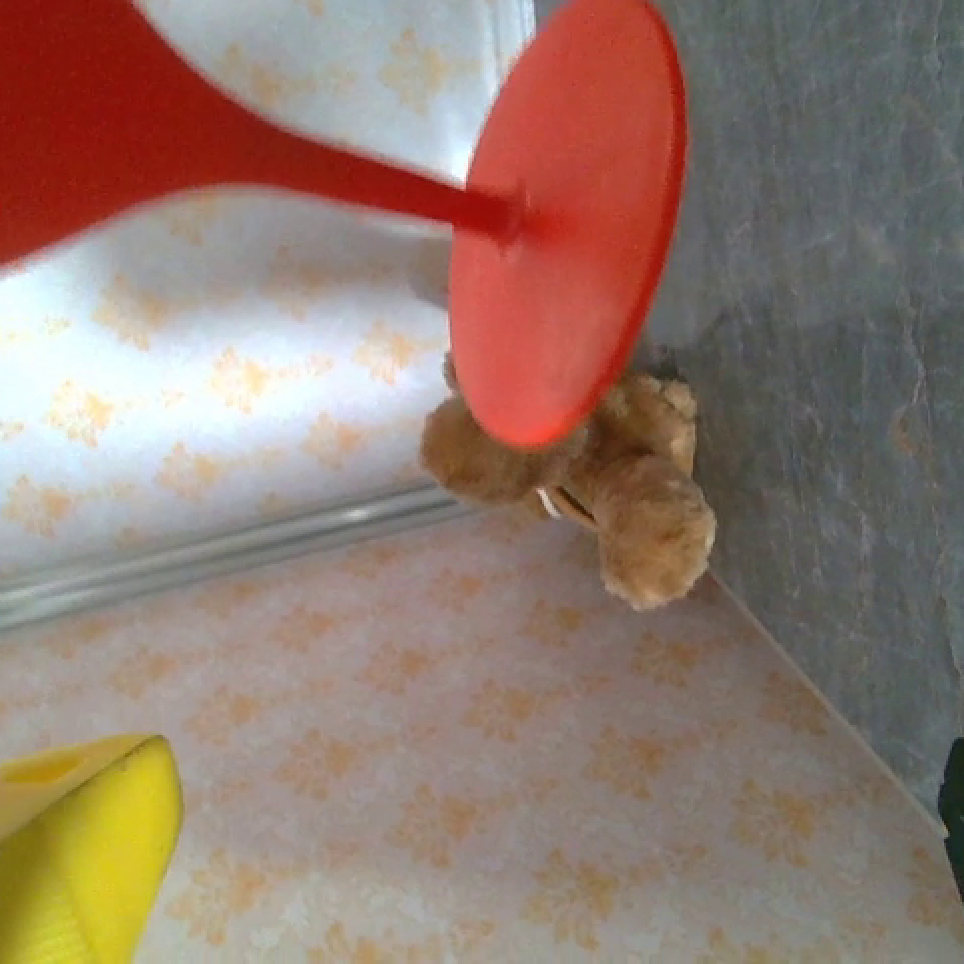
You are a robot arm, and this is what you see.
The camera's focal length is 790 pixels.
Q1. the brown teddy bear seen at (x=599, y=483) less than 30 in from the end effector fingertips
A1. yes

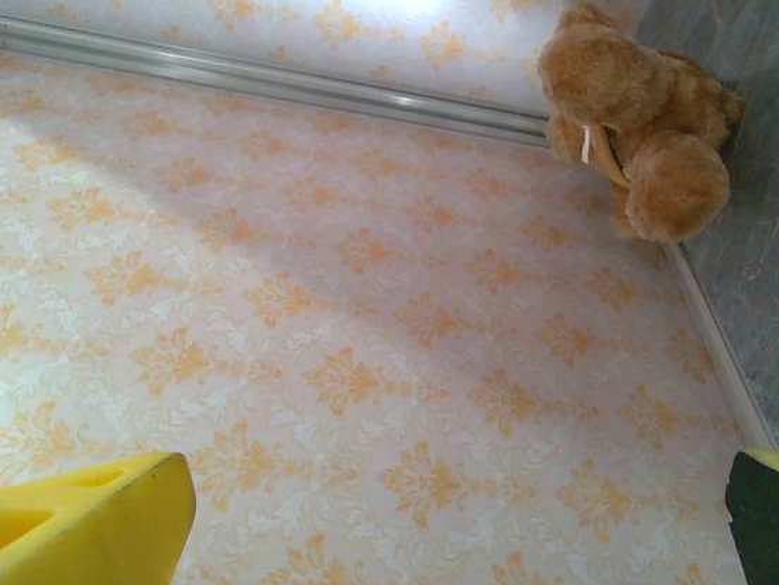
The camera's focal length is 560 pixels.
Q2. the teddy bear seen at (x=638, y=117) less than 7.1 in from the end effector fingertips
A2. no

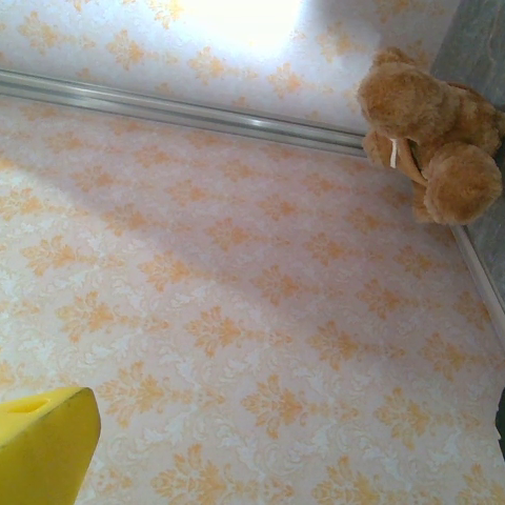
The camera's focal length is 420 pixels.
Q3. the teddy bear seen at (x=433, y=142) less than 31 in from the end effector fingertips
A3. yes

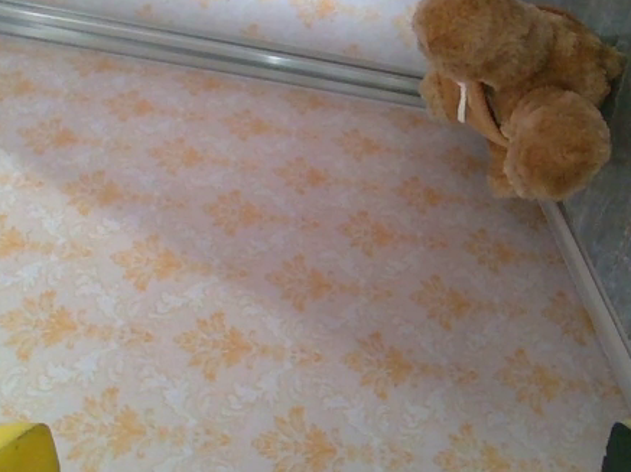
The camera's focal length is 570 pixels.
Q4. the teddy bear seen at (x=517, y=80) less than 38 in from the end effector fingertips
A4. yes

